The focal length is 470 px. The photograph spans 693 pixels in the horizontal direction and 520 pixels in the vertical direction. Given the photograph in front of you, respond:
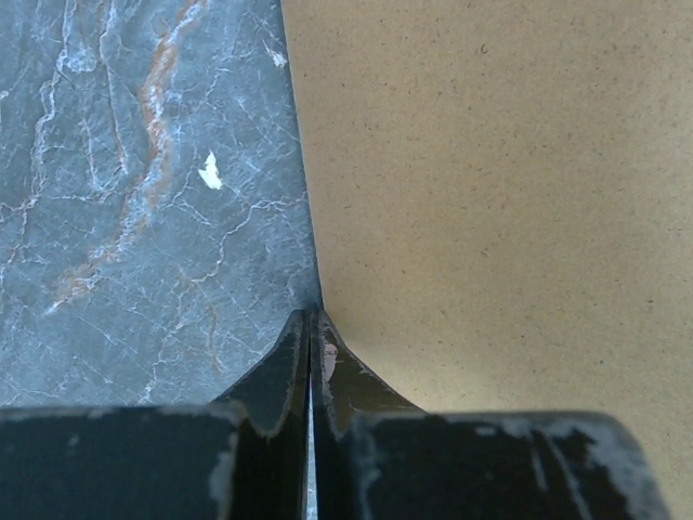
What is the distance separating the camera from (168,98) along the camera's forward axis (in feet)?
0.415

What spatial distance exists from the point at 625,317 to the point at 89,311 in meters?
0.178

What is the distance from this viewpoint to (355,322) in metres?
0.148

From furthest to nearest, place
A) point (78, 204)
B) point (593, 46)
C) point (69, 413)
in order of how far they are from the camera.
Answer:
point (78, 204), point (593, 46), point (69, 413)

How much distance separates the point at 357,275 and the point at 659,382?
9.1cm

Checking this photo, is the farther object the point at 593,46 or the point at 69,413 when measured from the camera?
the point at 593,46

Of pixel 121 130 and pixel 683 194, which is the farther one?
pixel 121 130

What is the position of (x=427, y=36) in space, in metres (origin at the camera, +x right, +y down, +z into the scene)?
(0.018, -0.050, 0.106)

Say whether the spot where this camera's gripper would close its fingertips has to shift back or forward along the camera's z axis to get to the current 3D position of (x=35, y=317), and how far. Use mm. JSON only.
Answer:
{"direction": "forward", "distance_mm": 30}

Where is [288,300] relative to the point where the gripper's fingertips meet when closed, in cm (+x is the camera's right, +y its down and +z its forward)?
(-0.8, -0.6, 0.1)

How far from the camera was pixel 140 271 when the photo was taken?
157 mm

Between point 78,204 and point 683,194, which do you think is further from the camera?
point 78,204

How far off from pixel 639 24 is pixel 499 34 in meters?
0.027

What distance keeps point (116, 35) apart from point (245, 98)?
39 mm

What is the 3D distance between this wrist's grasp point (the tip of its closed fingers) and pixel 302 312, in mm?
11

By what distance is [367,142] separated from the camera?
120 millimetres

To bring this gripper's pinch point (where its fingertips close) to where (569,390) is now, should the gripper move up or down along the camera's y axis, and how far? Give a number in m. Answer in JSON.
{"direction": "down", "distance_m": 0.021}

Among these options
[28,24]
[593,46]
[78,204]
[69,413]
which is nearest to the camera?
[69,413]

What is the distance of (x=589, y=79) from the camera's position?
0.106m

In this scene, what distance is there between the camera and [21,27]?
0.411ft

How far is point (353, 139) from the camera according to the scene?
12.1 centimetres

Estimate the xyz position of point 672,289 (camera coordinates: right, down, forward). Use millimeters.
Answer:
(84, 8, 124)

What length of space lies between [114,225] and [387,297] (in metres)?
0.092

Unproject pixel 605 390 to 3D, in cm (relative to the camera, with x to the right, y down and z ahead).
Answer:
(7.7, 3.9, 14.3)

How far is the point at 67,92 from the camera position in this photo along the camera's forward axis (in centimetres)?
13.1

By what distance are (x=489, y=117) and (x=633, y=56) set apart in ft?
0.100

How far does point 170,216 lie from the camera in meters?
0.144
